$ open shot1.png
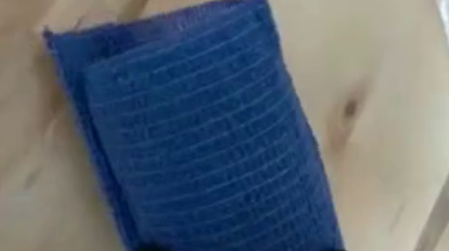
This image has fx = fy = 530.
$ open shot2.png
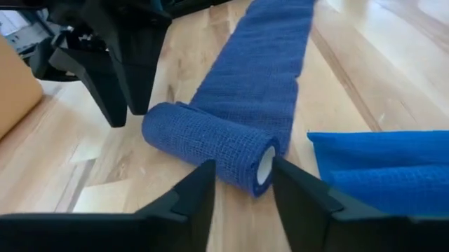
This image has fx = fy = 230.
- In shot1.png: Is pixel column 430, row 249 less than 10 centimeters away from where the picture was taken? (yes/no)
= No.
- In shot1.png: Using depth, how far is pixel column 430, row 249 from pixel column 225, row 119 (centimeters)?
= 11.4
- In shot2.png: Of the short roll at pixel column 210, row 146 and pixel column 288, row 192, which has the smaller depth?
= pixel column 288, row 192
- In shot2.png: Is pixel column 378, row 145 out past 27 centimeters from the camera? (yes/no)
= No.
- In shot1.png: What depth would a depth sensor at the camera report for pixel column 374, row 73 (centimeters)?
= 16.8
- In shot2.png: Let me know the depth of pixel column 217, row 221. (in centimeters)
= 13.8
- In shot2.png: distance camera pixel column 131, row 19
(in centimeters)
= 16.2
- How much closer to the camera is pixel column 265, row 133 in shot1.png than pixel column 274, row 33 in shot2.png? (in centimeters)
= 17.4
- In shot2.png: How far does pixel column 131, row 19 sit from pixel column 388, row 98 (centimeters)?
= 19.3
